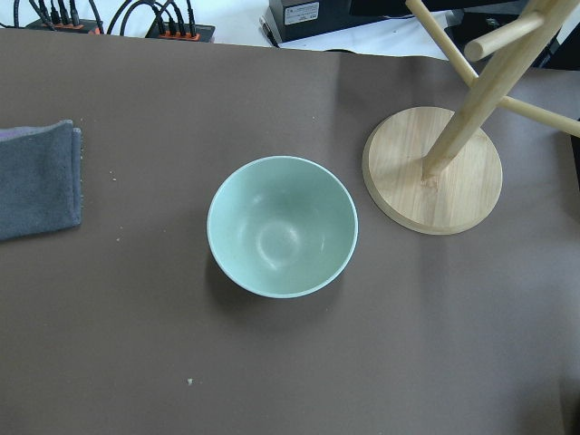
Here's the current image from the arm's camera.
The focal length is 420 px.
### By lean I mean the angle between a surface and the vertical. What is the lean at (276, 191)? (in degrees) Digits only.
38

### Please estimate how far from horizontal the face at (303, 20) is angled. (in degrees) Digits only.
88

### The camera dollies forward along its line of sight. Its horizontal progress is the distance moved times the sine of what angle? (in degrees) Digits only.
20

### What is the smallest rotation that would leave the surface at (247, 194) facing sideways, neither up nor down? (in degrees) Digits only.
31

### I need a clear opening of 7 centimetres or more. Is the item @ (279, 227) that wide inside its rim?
Yes.

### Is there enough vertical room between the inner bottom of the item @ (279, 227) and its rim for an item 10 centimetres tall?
No.

